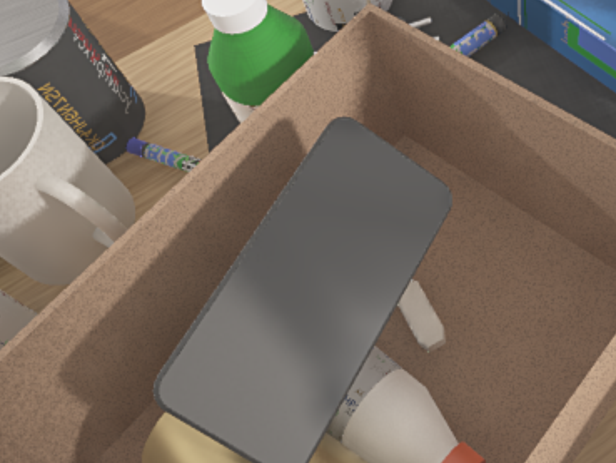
Need depth of the plug located at 421,318 from the camera. (Unit: m) Return JSON.
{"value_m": 0.41}

I'd like to know the distance between the phone located at 306,300 and the plug located at 421,318. (Unit: m) Return JSON.
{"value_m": 0.10}

Compute the norm of the vector from point 314,4 to the mug located at 20,198. (Unit: m) Return JSON.
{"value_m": 0.23}

How far does the phone located at 306,300 lie from the point of view of this shot? (Unit: m) Return JSON.
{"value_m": 0.33}

What is the depth value of the mug located at 20,198? (Unit: m) Return JSON.
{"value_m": 0.42}

Which is nearer in depth, point 314,4 or point 181,383? Return JSON.
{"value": "point 181,383"}

